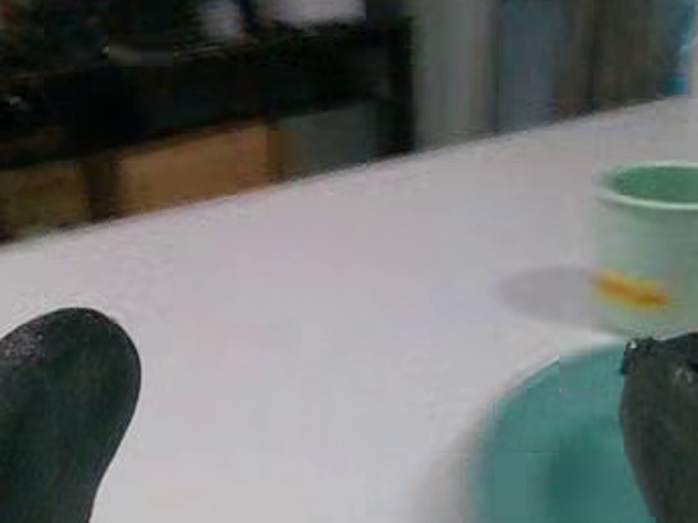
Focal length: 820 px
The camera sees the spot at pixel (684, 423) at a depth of 8.8 centimeters.
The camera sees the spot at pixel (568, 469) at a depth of 30.4 centimeters.
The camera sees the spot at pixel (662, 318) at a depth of 42.9 centimeters.
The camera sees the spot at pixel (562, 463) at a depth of 30.6 centimeters.
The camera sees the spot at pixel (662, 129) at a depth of 86.5 centimeters.
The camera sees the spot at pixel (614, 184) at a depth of 45.6 centimeters.
